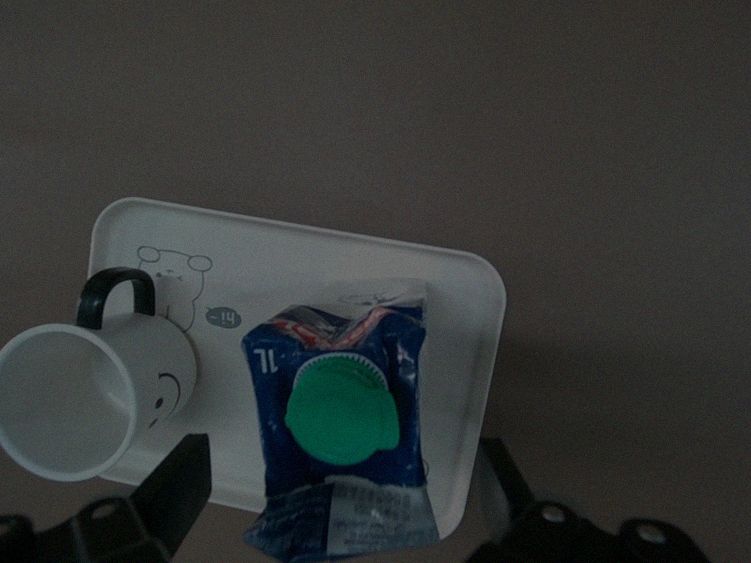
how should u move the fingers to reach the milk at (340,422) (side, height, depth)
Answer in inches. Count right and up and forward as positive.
(0.0, 0.8, -1.0)
